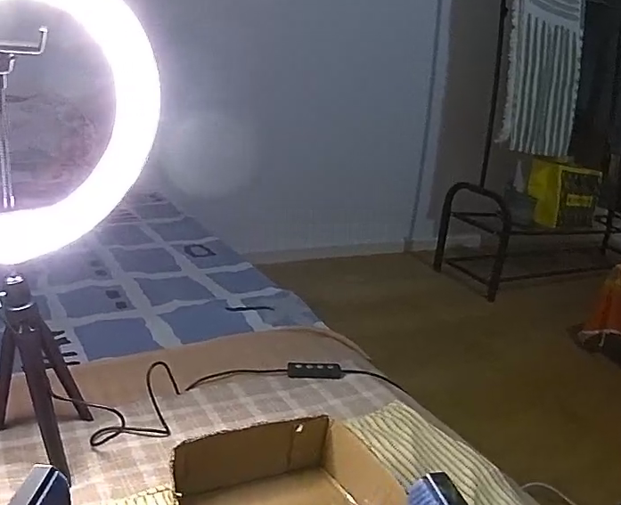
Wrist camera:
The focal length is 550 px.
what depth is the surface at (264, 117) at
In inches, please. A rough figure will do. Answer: Maybe 75 inches.
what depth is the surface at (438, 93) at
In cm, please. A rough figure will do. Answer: 225 centimeters from the camera.
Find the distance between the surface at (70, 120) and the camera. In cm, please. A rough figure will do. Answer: About 42 centimeters from the camera.
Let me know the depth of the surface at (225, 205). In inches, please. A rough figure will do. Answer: That's 77 inches.
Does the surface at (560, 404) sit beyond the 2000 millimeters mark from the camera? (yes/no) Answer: No.
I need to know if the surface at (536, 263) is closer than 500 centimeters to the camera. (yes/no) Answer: Yes.
